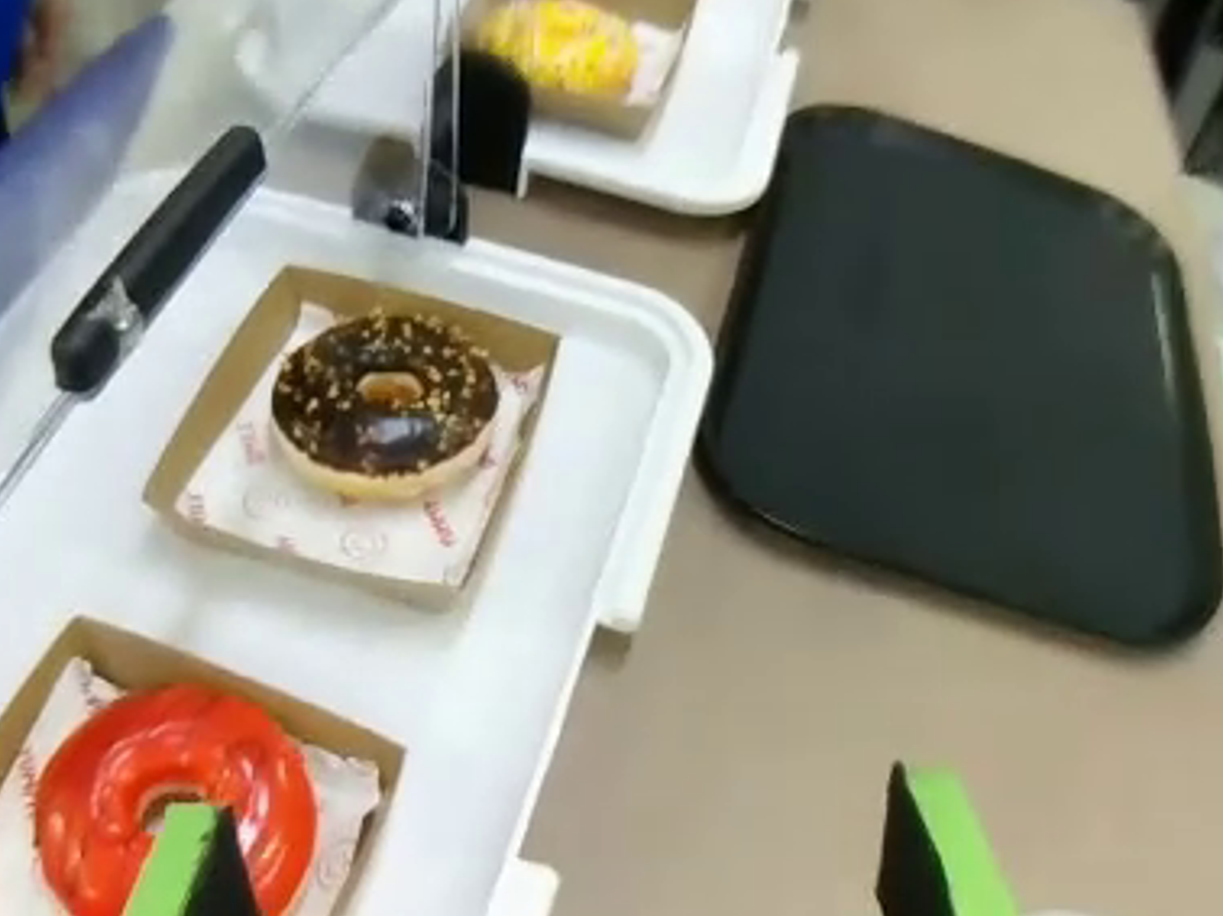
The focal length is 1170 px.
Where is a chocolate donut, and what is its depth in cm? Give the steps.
Pixel: (386, 402)
Edge pixels: (273, 396), (492, 415)
Size in the image = sqrt((492 - 273)^2 + (415 - 396)^2) = 220 px
Physical size ≈ 9.0 cm
Distance = focal length * physical size / size in the image = 1170 * 9.0 / 220 = 47.9 cm
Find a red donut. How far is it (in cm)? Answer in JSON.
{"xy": [176, 742], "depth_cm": 36.3}
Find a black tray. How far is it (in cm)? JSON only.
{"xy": [952, 402], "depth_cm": 54.5}
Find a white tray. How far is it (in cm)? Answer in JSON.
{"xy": [470, 684], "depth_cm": 42.8}
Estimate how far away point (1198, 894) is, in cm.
38.7
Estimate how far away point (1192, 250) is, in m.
0.65
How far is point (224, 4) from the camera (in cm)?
37.7
